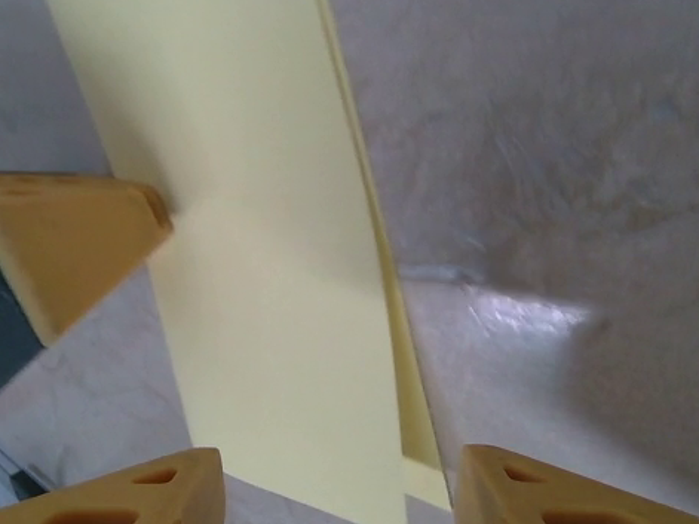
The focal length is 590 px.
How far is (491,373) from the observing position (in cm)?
10.8

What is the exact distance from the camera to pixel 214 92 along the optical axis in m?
0.13

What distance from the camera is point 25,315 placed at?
0.13 meters

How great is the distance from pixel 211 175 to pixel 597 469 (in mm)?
104

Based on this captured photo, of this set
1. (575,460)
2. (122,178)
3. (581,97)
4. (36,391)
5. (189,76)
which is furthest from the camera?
(36,391)

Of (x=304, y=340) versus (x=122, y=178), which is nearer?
(x=304, y=340)

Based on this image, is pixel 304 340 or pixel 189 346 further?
pixel 189 346

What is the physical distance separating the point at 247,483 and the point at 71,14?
0.15 meters

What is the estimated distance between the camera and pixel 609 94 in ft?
0.26

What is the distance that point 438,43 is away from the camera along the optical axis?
0.299 feet

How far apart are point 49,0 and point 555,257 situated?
157mm

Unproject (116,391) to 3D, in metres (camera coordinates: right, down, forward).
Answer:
(-0.100, 0.055, 0.247)

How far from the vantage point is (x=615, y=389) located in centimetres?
9.3

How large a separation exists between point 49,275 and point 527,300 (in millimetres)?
104

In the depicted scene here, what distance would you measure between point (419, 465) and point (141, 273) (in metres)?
0.11

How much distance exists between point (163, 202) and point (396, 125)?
0.09 m

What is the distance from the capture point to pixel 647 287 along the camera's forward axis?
8.4 cm

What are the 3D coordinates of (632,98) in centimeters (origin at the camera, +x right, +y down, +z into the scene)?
(3.7, -2.1, 7.6)

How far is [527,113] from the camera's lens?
0.09 meters

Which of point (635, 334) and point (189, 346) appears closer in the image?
point (635, 334)

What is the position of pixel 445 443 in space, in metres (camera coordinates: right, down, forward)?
(0.020, 0.038, 0.123)

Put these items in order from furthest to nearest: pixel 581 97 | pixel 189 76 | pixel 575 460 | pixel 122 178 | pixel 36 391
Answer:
pixel 36 391 → pixel 122 178 → pixel 189 76 → pixel 575 460 → pixel 581 97

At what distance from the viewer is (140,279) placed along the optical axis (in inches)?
7.52
